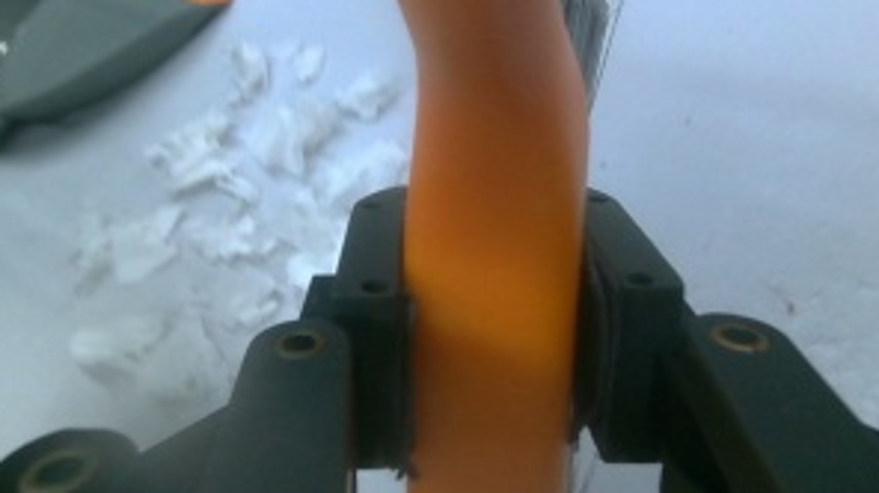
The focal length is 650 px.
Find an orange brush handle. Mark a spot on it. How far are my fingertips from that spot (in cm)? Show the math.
Where the fingertips would meet: at (471, 235), depth: about 11.2 cm
Orange brush handle: at (476, 340), depth: about 8.0 cm
Ahead = object depth - fingertip depth = 8.0 - 11.2 = -3.2 cm
Right of the fingertips: about -0.2 cm
Down from the fingertips: about 1.1 cm
Total distance = sqrt(ahead^2 + right^2 + down^2) = sqrt((-3.2)^2 + (-0.2)^2 + 1.1^2) = 3.4 cm
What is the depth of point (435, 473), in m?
0.09
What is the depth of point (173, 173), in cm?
31.8
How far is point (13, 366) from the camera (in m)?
0.28
